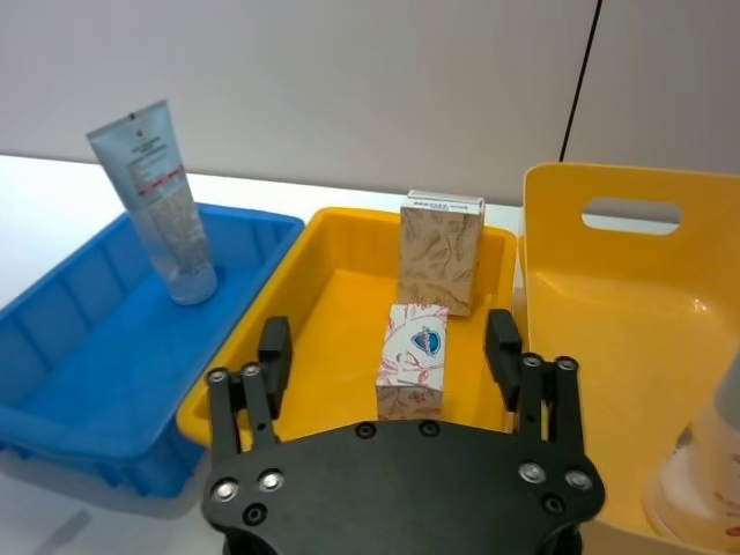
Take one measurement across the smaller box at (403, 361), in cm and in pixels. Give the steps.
Actual size ≈ 3.0 cm
Opposite edges: (379, 360), (443, 363)
Apparent size = sqrt((443 - 379)^2 + (363 - 360)^2) = 64 px
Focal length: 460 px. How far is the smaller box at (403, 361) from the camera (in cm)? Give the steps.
Depth = focal length * actual size / apparent size = 460 * 3.0 / 64 = 21.6 cm
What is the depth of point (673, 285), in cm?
39.4
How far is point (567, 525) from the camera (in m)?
0.095
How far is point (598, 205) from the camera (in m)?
0.481
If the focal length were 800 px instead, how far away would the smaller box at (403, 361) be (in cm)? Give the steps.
Depth = focal length * actual size / apparent size = 800 * 3.0 / 64 = 37.5 cm
